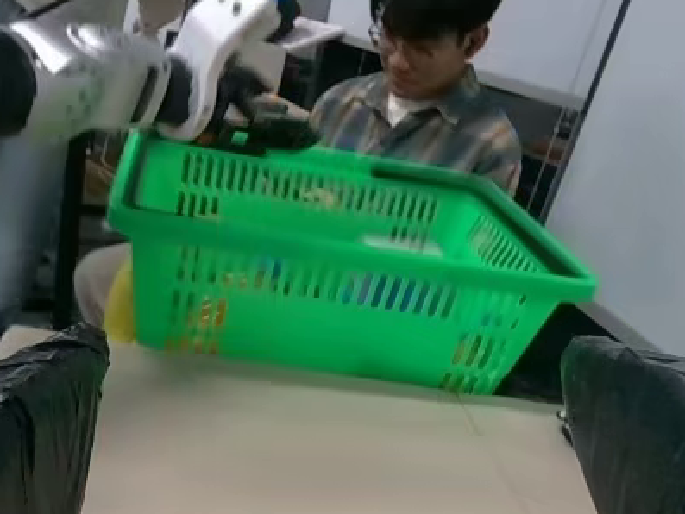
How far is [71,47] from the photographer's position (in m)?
0.375

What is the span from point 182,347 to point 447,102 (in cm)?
63.8

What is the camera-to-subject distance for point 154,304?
555 mm

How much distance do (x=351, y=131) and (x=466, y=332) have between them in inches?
22.38

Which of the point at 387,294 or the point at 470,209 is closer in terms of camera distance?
the point at 387,294

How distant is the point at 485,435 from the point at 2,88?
42.6 centimetres

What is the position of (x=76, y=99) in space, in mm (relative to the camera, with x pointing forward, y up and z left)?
(380, 90, 152)

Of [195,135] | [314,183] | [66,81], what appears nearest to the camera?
[66,81]

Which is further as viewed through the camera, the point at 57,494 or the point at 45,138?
the point at 45,138

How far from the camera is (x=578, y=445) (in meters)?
0.101

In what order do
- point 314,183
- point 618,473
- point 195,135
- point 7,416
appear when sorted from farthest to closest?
1. point 314,183
2. point 195,135
3. point 618,473
4. point 7,416

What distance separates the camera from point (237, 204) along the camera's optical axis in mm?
774

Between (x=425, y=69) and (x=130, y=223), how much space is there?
23.91 inches

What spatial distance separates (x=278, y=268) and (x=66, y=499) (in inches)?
18.73

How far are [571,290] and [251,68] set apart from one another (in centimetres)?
32.0

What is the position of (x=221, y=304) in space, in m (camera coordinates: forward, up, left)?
(0.562, -0.040, 0.101)

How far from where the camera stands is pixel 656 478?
0.080 metres

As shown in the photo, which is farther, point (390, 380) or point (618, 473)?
point (390, 380)

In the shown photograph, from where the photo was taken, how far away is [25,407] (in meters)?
0.069

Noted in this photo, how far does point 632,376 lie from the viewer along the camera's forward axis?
87mm

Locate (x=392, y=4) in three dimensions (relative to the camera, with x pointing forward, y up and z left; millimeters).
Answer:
(947, 338, -65)

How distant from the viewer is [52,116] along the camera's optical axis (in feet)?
1.212

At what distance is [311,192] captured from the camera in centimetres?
78.8
